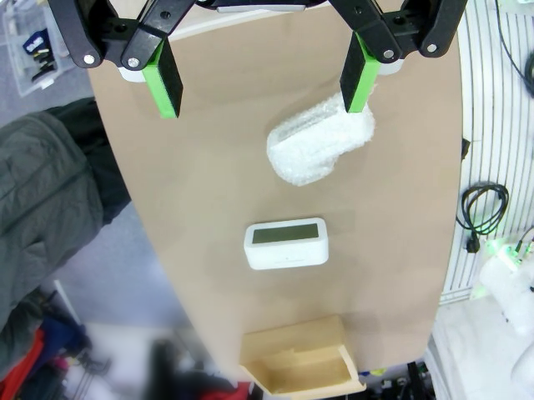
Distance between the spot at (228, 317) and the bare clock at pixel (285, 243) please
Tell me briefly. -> Approximately 0.309 m.
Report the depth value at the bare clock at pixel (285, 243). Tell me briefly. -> Around 0.473 m.
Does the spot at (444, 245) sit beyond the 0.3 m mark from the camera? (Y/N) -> Y
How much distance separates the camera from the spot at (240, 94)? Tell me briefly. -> It's 0.436 m away.
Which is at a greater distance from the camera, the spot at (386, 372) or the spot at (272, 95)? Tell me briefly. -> The spot at (386, 372) is the more distant one.
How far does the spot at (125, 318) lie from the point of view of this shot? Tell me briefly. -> About 2.141 m from the camera.
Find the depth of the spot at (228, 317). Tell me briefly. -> It's roughly 0.665 m from the lens.
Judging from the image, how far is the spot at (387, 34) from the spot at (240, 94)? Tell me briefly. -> About 0.373 m.
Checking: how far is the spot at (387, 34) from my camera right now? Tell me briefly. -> That's 0.083 m.
